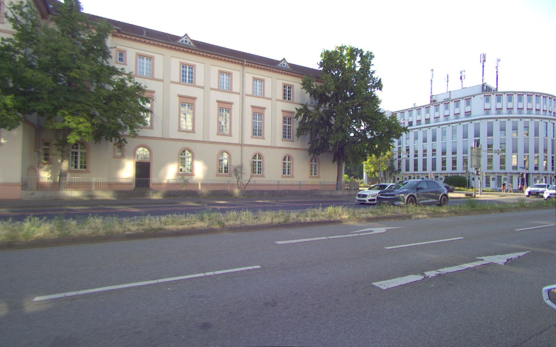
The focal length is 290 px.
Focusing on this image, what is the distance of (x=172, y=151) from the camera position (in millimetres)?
25255

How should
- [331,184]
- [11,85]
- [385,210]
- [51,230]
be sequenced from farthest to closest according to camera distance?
1. [331,184]
2. [11,85]
3. [385,210]
4. [51,230]

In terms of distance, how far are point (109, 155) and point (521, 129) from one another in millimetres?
79092

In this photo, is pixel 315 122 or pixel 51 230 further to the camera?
pixel 315 122

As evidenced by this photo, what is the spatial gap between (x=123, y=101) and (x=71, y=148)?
8.06m

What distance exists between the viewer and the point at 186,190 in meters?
21.8

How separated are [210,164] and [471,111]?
2628 inches

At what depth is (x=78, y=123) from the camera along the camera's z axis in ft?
55.3

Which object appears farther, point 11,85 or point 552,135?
point 552,135

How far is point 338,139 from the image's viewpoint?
26.1 metres

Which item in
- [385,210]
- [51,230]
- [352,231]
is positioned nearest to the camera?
[51,230]

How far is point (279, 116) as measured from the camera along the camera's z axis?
30625mm

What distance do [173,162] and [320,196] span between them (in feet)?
43.5

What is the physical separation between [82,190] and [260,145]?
15816 millimetres

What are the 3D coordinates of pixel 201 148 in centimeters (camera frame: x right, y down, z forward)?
(-730, -242, 2648)

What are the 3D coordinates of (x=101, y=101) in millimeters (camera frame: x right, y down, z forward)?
(-12501, -4988, 19937)

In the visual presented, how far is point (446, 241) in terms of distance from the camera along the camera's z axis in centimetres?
699

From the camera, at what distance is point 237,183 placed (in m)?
28.1

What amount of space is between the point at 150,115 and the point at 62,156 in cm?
746

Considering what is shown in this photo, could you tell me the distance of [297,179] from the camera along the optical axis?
1242 inches

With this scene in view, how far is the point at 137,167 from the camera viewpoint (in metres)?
24.1

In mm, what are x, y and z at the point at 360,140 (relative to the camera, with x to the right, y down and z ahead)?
(7818, -3240, 27607)

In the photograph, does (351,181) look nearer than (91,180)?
No
